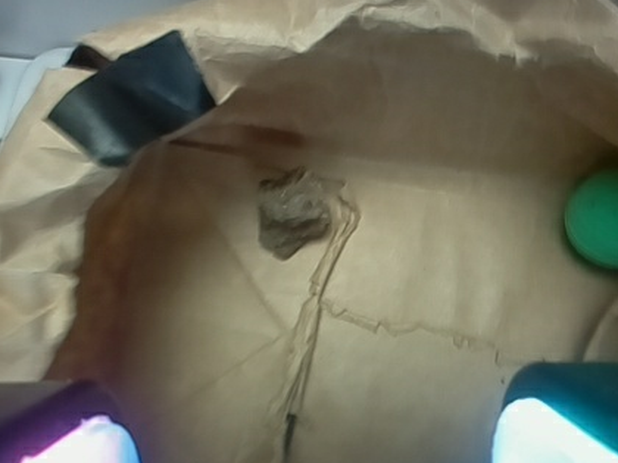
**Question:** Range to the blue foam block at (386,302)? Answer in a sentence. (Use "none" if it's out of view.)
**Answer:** none

**Question:** Relative to the camera, is the spot at (236,407) farther off than the spot at (41,221)? Yes or no?
**Answer:** yes

**Question:** Do you have the rock in sight? Yes or no?
**Answer:** yes

**Question:** Find the paper bag. Give the pixel, then the depth in centimeters. (Use "none" if it's out of view.)
**Answer:** (434,46), 13.8 cm

